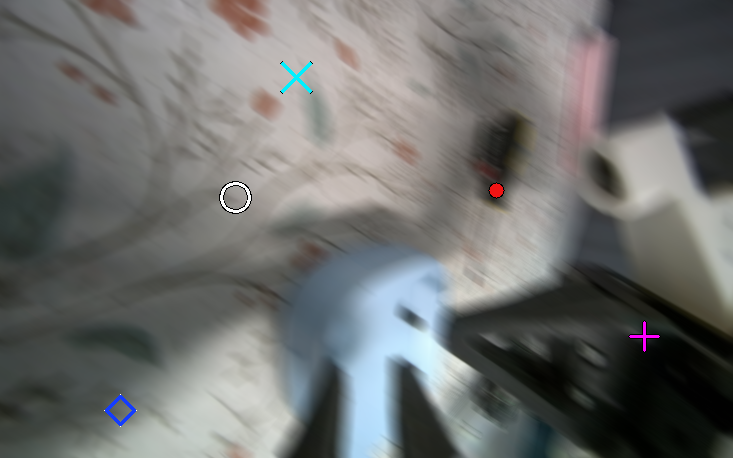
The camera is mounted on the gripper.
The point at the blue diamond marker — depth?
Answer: 8.4 centimeters
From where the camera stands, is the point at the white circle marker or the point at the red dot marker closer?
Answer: The point at the white circle marker
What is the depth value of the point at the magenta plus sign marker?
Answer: 9.7 centimeters
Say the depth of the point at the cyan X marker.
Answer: 10.6 centimeters
